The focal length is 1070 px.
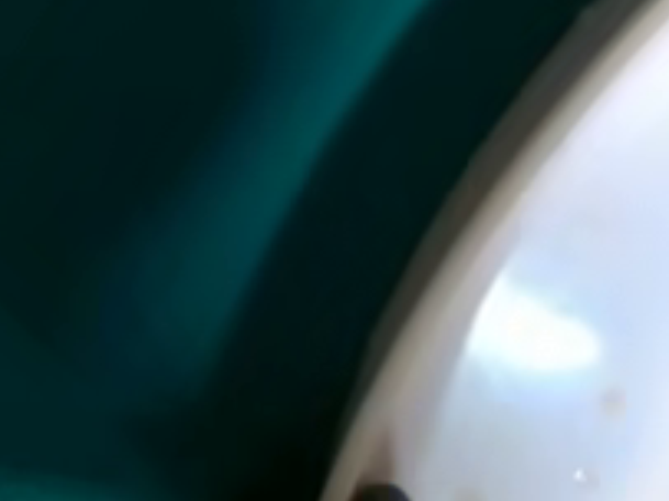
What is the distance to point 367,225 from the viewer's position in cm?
8.6

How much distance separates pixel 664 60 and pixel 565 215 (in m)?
0.015

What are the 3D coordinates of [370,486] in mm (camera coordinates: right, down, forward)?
(3, 20, 95)

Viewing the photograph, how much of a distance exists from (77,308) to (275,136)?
2.2 centimetres

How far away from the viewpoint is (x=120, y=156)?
8.1 cm

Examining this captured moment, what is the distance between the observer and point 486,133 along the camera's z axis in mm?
84

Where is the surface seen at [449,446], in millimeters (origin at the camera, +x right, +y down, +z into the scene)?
(10, 17, 97)

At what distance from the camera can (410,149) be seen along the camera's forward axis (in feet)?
0.274

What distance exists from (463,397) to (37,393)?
0.036m

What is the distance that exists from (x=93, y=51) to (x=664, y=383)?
5.9 cm

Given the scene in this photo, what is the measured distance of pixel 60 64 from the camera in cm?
7.7

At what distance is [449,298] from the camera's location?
90mm

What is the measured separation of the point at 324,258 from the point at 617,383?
0.031 meters

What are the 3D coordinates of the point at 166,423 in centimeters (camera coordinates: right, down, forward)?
(-1.5, 1.5, 9.4)

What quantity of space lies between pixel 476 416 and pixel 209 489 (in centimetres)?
2.5

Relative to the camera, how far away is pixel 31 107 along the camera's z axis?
7.8 centimetres

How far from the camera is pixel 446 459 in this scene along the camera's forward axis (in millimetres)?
97

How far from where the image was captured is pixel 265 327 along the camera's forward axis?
3.53 inches
